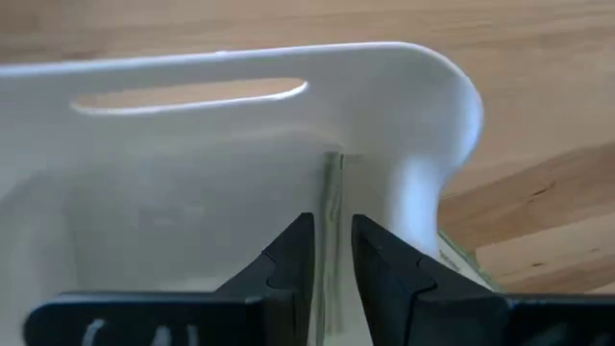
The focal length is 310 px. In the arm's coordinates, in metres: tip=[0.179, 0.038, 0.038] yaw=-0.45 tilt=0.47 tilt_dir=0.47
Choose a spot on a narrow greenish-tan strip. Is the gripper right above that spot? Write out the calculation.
Narrow greenish-tan strip: pixel (333, 216)
Where the gripper would land: (304, 217)
Error right in the image ≈ 0.013 m
Error up in the image ≈ 0.001 m
Image right, in the arm's axes = (cos(yaw), sin(yaw)) = (cos(-0.45), sin(-0.45)) = (0.900, -0.435)
Image up, in the arm's axes = (-sin(yaw), cos(yaw)) = (0.435, 0.900)
Move = error right × image right + error up × image up = 0.013 × (0.900, -0.435) + 0.001 × (0.435, 0.900) = (0.012, -0.005) m
Target = tip + move = (0.179, 0.038) + (0.012, -0.005) = (0.191, 0.033) m
Distance to move = √(0.012² + (-0.005)²) = 0.013 m
Lined up (within 0.02 m)? 0.013 < 0.02, so yes
